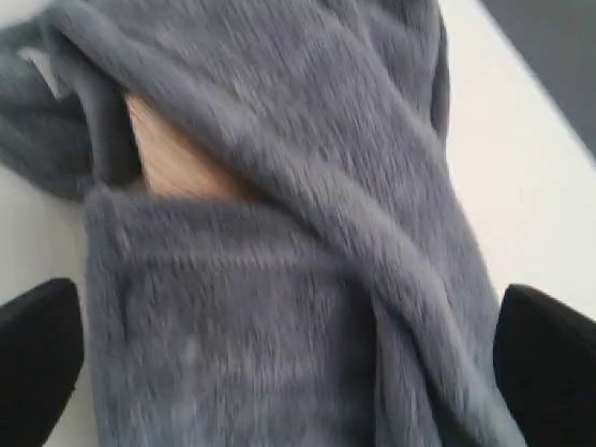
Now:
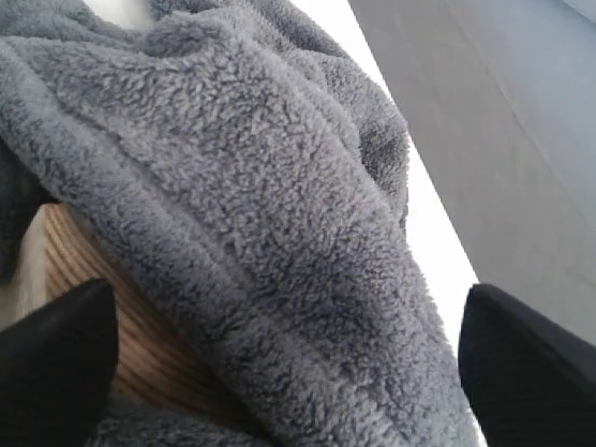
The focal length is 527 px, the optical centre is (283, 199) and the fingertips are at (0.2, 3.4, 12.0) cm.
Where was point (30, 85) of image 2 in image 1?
[104, 24]
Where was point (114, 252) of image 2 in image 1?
[169, 114]
